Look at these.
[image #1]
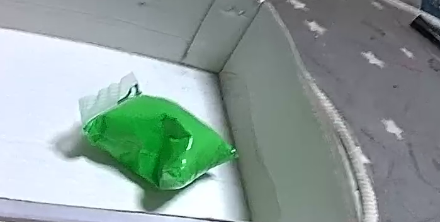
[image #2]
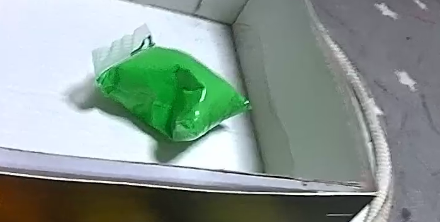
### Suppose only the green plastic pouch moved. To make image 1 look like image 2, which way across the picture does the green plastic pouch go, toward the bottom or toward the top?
toward the top

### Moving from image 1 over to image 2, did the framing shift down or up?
down

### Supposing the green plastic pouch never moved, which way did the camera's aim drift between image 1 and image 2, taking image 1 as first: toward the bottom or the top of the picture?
the bottom

